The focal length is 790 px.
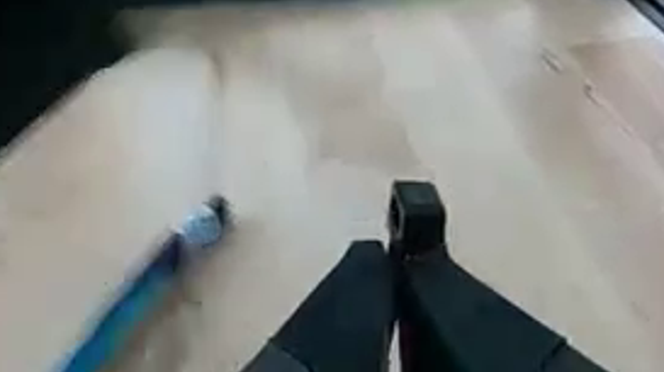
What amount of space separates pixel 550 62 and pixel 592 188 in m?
0.101

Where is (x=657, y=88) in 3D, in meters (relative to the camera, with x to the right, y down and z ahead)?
(0.138, -0.041, 0.333)

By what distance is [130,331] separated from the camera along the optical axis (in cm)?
24.1

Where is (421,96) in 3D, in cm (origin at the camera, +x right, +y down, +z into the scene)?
(4.0, -4.0, 34.7)

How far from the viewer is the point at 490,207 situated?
27.6 cm

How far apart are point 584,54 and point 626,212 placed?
4.77 inches

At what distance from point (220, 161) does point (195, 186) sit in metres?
0.018

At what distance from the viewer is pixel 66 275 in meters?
0.266

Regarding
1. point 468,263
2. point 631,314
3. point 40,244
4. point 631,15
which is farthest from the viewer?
point 631,15

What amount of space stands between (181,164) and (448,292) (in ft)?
0.796

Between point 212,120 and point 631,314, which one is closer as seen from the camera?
point 631,314

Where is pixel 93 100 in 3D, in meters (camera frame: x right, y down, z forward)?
(-0.113, -0.040, 0.369)

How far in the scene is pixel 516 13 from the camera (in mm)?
411

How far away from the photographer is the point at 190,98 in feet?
1.192

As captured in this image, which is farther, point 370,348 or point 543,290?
point 543,290

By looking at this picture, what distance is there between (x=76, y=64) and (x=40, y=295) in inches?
5.35

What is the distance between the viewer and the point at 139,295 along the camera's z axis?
253 millimetres

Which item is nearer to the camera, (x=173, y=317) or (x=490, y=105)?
(x=173, y=317)

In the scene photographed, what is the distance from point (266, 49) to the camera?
15.76 inches

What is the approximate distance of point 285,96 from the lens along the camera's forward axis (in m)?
0.358

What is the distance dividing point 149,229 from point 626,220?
165mm

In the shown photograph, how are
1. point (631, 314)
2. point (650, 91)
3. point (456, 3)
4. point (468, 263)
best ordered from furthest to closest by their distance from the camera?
point (456, 3)
point (650, 91)
point (468, 263)
point (631, 314)

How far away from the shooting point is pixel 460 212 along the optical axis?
277 mm
